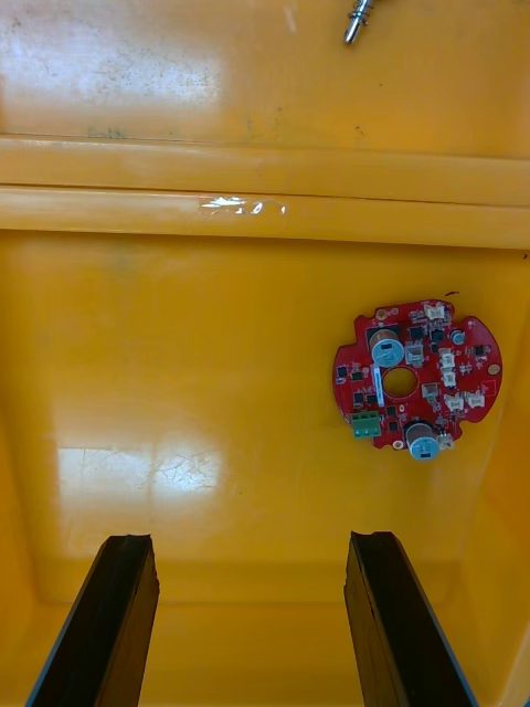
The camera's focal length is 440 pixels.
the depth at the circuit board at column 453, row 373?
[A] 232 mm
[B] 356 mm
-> A
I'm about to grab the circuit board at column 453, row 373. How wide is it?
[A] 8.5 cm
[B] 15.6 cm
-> A
